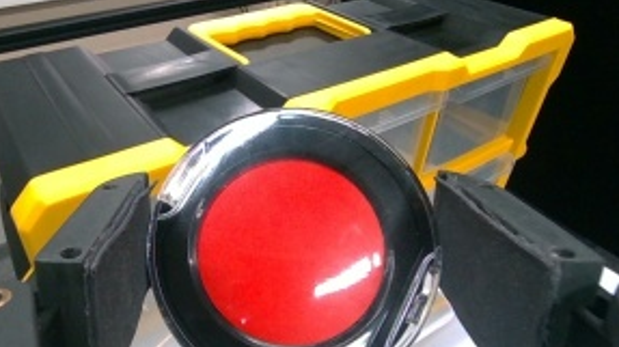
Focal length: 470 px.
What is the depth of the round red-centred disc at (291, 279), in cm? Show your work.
Physical size ≈ 3.3 cm
Endpoints: (291, 160), (291, 345)
Apparent size = 345 - 160 = 185 px
Distance = focal length × physical size / apparent size = 470 × 3.3 / 185 = 8.4 cm
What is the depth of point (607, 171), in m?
1.16
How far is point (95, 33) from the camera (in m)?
1.03
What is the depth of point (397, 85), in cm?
26.8
